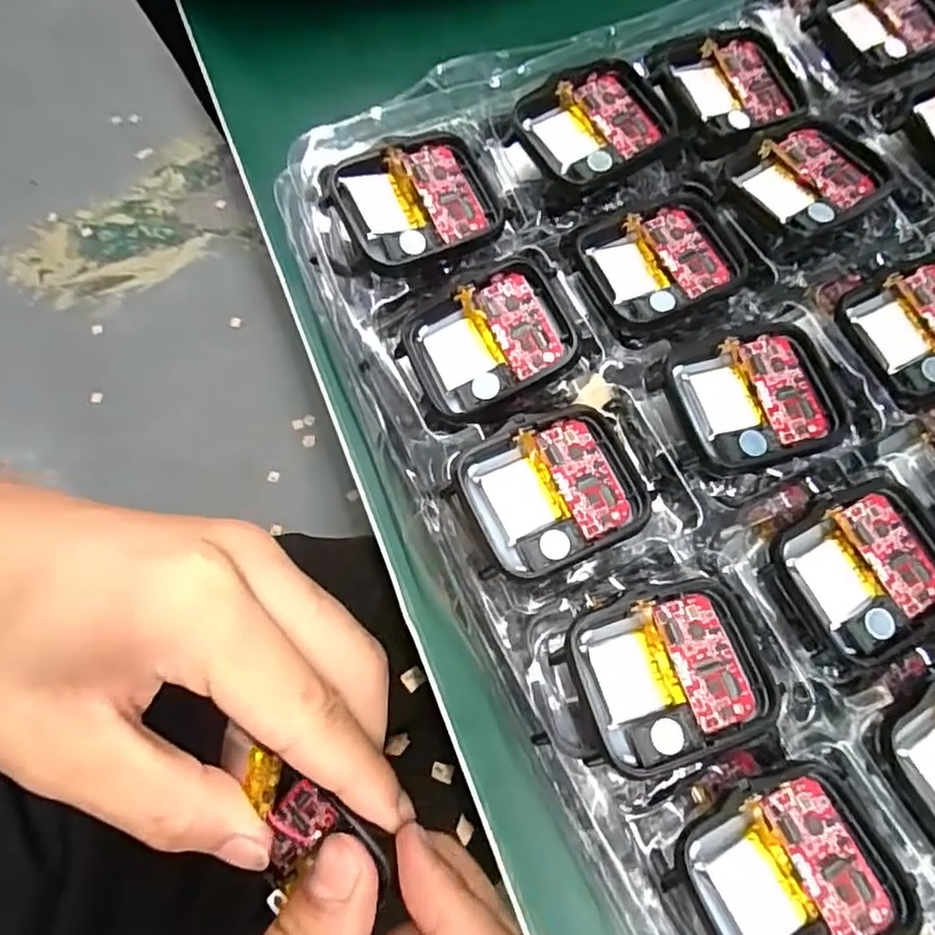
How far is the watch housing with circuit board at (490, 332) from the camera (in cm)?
17.2
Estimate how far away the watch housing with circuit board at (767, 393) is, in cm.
16.5
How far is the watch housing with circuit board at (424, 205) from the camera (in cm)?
18.0
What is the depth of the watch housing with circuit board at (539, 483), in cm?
15.7
